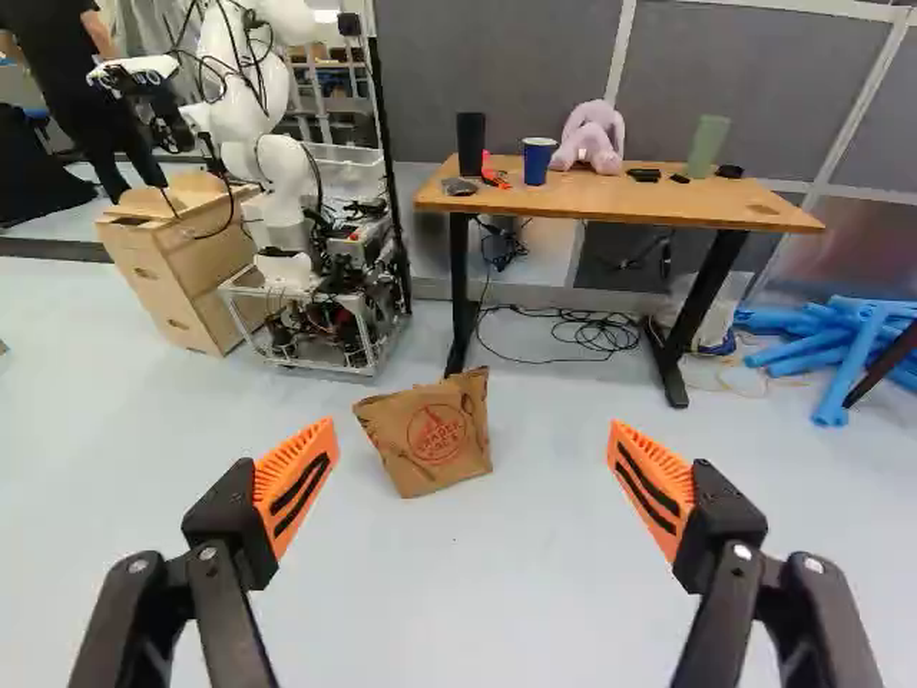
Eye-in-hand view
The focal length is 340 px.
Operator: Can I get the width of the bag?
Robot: 30.5 centimetres
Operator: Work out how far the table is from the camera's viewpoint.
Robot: 87.1 centimetres
